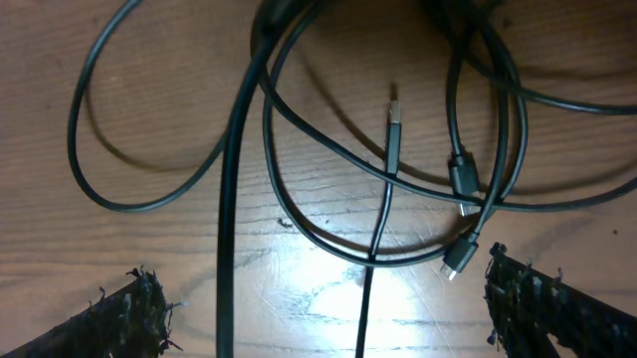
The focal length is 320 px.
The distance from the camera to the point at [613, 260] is 19 cm.
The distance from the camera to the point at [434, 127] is 18 cm.
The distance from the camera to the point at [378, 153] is 19 cm.
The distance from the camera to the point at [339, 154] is 18 cm.
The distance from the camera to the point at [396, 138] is 18 cm.
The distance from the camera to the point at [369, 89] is 18 cm.
